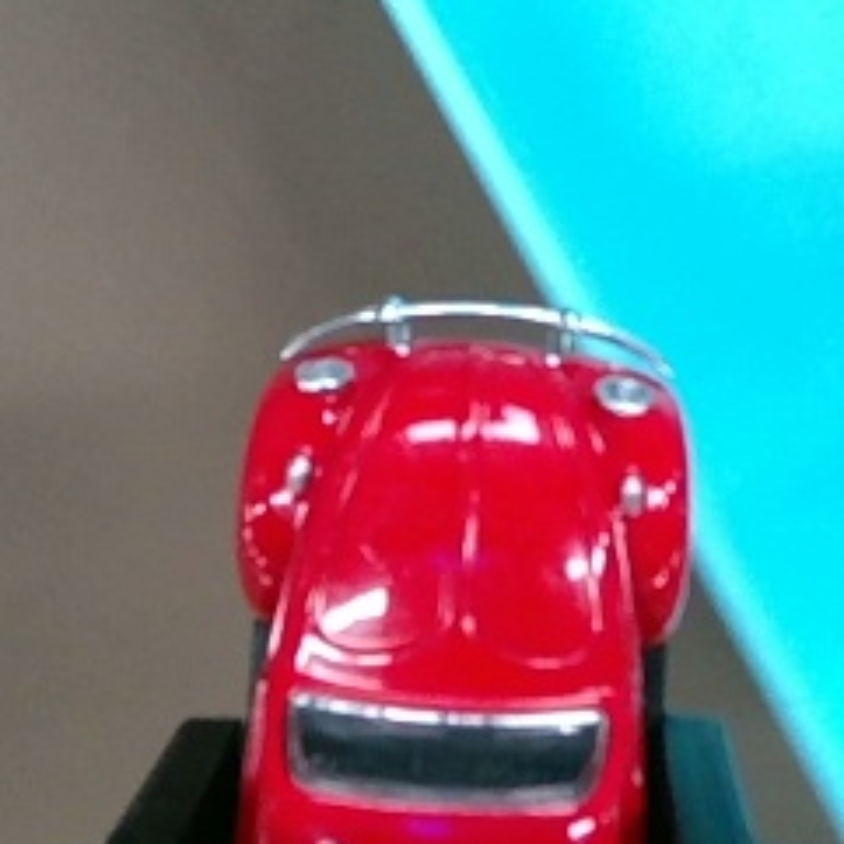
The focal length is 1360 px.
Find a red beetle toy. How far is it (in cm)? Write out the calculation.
Position in the image: (457, 681)
Endpoints: (249, 714), (655, 736)
Size in the image = sqrt((655 - 249)^2 + (736 - 714)^2) = 407 px
True size: about 3.8 cm
Distance = focal length * true size / size in the image = 1360 * 3.8 / 407 = 12.7 cm
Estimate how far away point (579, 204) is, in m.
0.315
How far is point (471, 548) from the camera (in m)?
0.126
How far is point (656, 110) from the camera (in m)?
0.313
